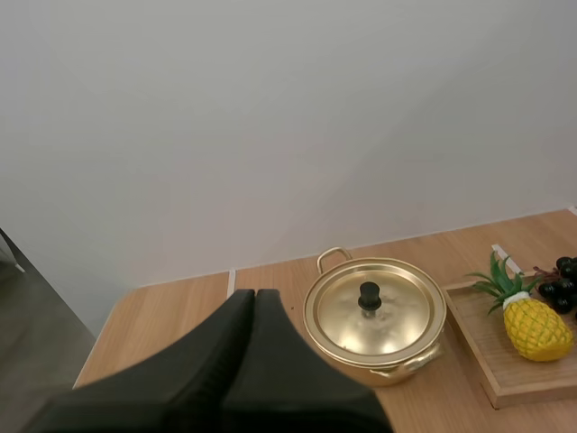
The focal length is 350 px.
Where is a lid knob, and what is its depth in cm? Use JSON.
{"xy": [370, 301], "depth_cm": 41.3}
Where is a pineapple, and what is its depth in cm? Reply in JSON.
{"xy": [537, 333], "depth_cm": 36.8}
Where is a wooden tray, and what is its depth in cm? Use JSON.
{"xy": [514, 379], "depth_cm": 38.3}
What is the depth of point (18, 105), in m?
0.465
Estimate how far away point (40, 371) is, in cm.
139.8
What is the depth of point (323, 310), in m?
0.442
